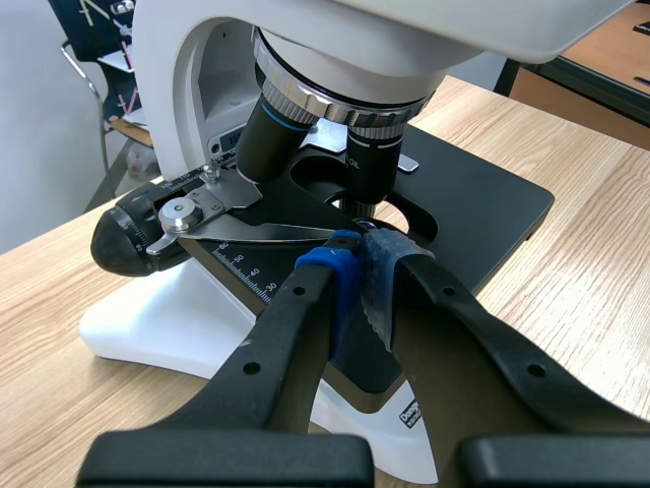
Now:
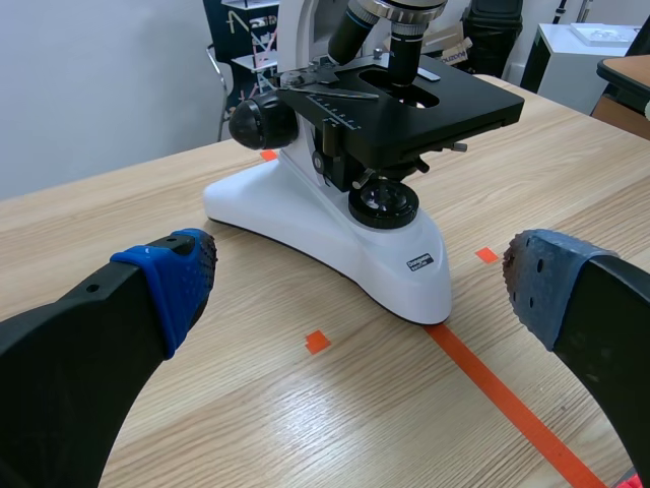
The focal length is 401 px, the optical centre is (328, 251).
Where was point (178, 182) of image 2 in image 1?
[43, 290]
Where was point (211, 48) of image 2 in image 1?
[67, 46]
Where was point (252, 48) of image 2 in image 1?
[120, 43]
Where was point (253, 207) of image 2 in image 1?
[159, 345]
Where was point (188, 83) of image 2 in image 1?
[48, 91]
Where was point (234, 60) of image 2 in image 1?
[101, 59]
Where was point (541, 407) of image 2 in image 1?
out of view
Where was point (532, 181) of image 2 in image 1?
hidden
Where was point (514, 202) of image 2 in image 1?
hidden
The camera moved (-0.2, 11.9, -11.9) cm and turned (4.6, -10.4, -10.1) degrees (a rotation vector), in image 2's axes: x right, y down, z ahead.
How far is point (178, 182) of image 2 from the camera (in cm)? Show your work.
In image 1: (43, 290)
Lens distortion: small
Without the rotation = (43, 290) rotated by (-4.6, 10.4, 10.1) degrees = (135, 277)
Parallax in y = 277 − 182 = 95 px
Pixels from centre = 277 − 251 = 26 px
Depth = (focal length × move down − pixels from centre × move ahead) / parallax = (401 × 11.9 − 26 × (-11.9)) / 95 = (4771.9 − (-309.4)) / 95 = 5081.3 / 95 = 53.5 cm
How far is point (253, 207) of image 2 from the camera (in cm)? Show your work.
In image 1: (159, 345)
Lens distortion: small
Without the rotation = (159, 345) rotated by (-4.6, 10.4, 10.1) degrees = (221, 349)
Parallax in y = 349 − 207 = 142 px
Pixels from centre = 349 − 251 = 98 px
Depth = (focal length × move down − pixels from centre × move ahead) / parallax = (401 × 11.9 − 98 × (-11.9)) / 142 = (4771.9 − (-1166.2)) / 142 = 5938.1 / 142 = 41.8 cm
